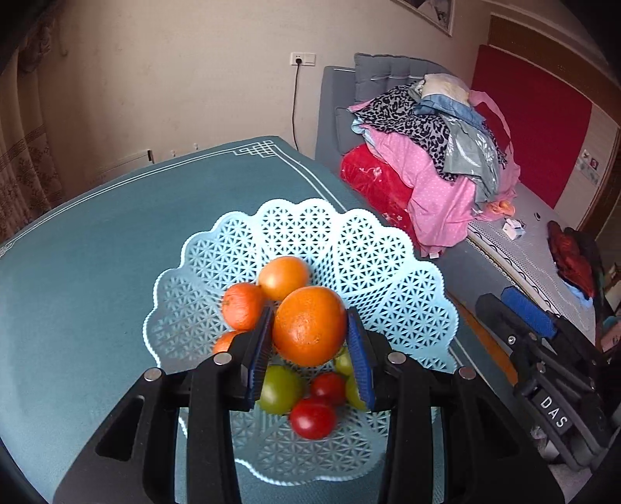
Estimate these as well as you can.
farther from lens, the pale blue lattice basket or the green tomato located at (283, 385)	the pale blue lattice basket
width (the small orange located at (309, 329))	0.03 meters
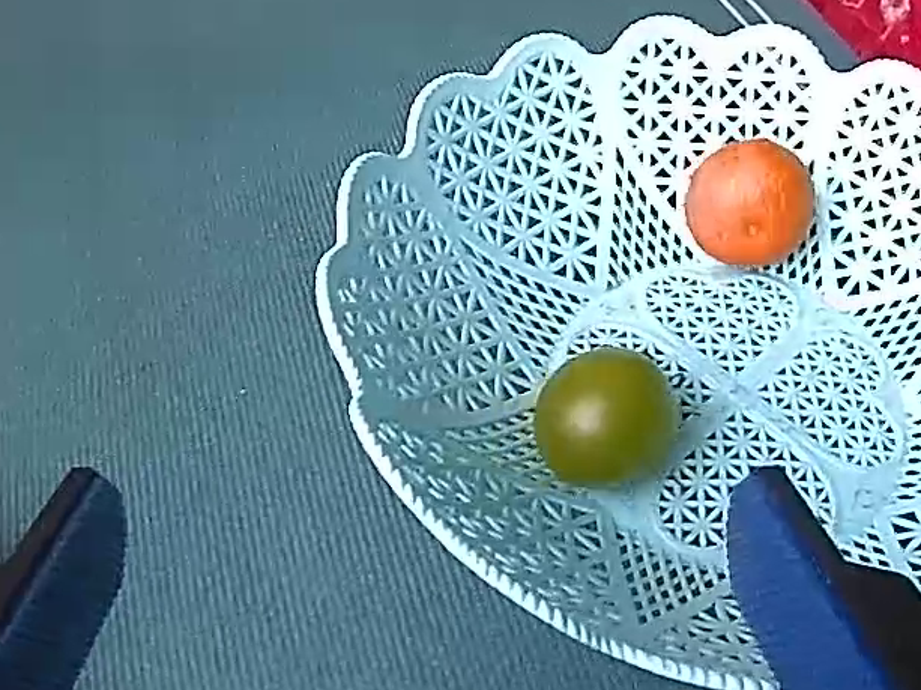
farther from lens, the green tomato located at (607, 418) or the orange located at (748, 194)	the orange
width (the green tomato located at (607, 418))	0.03 meters
